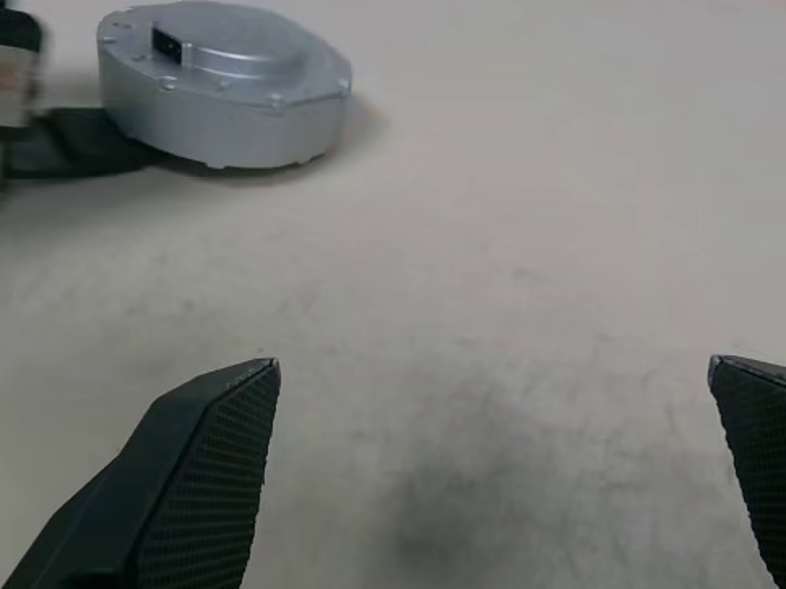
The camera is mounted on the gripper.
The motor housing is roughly 3 in across.
